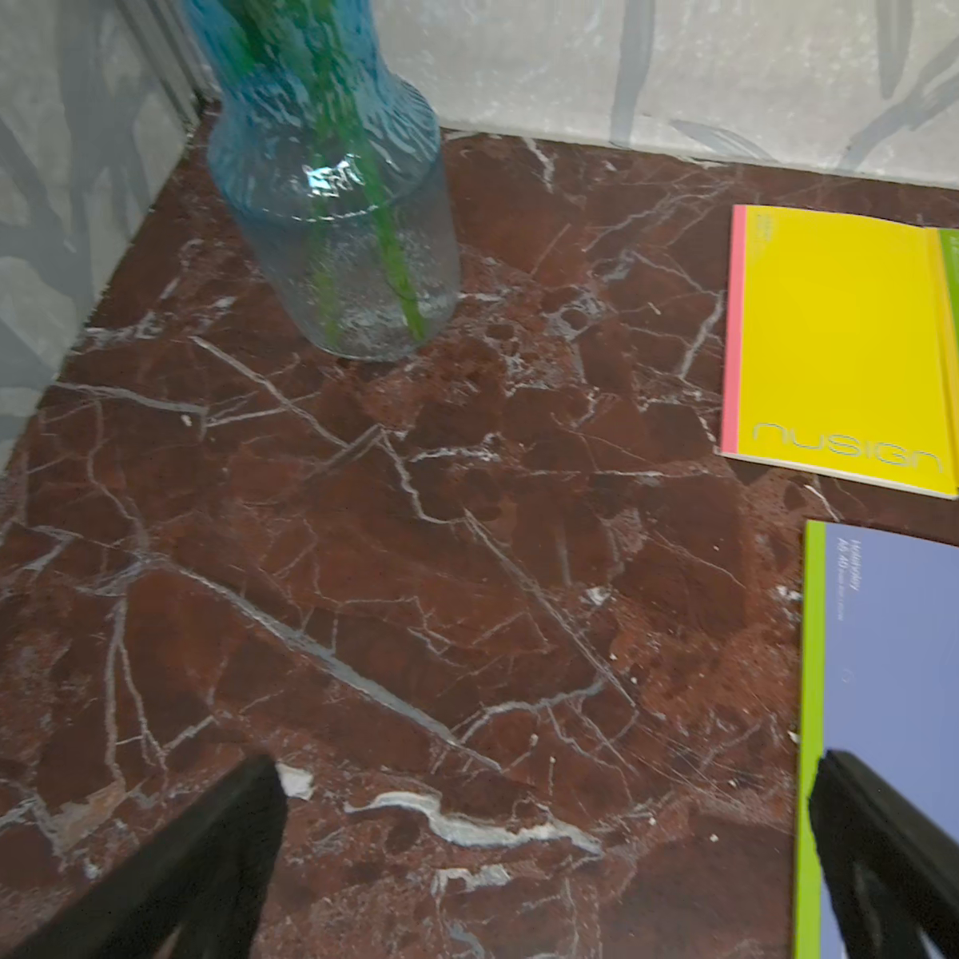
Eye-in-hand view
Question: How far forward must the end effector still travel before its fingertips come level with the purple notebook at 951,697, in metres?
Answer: Approx. 0.147 m.

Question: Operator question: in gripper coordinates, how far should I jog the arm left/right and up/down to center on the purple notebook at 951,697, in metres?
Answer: 0.220 m right, 0.143 m down.

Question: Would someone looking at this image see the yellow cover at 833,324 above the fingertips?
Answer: Yes.

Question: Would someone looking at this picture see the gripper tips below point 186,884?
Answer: No.

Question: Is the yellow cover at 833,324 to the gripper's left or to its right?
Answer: Right.

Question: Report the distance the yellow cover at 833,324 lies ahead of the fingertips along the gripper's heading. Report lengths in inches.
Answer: Approx. 12.8 in.

